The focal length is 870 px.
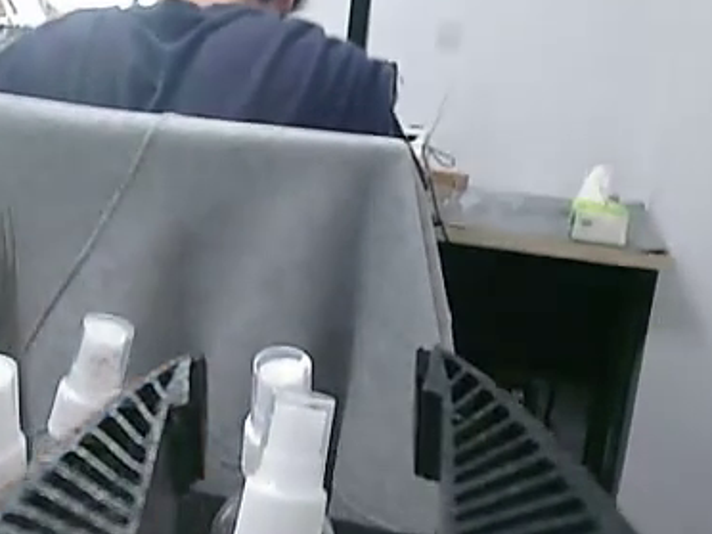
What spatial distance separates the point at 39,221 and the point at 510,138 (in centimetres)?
168.3

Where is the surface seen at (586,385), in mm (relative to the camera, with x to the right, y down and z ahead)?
(486, 250, 1893)

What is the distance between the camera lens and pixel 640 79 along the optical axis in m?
2.046

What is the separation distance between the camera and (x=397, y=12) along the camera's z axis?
2198 millimetres

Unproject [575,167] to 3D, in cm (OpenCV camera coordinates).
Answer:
(52.8, -24.1, 212.9)

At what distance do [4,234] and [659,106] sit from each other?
5.585 feet

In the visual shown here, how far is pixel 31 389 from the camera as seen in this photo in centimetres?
64.5

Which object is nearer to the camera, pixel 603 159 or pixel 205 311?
pixel 205 311

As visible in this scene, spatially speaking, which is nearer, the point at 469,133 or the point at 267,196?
the point at 267,196

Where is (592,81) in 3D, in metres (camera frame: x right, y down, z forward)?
(0.557, -0.440, 2.080)

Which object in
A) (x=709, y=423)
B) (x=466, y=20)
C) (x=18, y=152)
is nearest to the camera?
(x=18, y=152)

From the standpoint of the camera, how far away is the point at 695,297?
187.9 centimetres

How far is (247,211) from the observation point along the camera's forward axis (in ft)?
2.016

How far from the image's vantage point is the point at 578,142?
2115 millimetres

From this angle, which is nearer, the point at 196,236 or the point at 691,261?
the point at 196,236

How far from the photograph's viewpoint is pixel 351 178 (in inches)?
23.99

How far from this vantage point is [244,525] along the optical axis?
0.256 metres

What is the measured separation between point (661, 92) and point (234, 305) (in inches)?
64.15

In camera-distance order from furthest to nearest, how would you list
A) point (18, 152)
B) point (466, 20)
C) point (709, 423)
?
point (466, 20) > point (709, 423) > point (18, 152)

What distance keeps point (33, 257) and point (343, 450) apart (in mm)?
267

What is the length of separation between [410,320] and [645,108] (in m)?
1.619

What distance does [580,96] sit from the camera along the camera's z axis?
209.3 centimetres

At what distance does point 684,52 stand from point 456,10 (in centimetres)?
53.7
